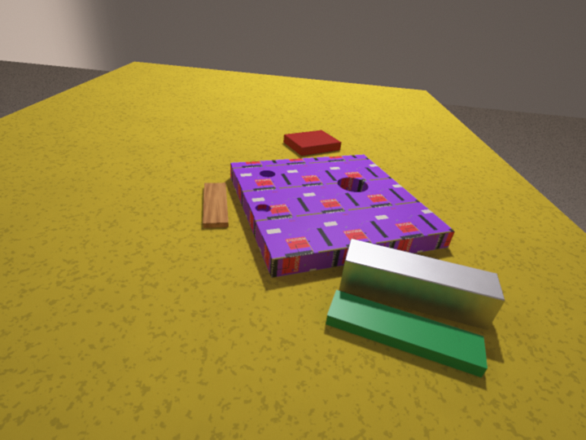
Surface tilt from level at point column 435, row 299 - 90 degrees
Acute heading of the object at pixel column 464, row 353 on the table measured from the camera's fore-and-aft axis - 73 degrees
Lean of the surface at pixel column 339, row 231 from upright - 90 degrees
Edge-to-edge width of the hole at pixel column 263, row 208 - 0.7in
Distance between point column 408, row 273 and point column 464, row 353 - 2.7in
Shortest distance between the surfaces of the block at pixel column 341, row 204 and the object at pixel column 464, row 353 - 1.5in
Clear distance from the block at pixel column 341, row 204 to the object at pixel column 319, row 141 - 2.1in
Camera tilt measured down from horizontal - 34 degrees
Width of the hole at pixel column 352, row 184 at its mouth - 1.6in
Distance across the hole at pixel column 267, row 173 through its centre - 0.8in
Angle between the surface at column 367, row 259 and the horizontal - 0 degrees
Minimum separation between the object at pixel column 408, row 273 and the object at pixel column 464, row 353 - 0.4in
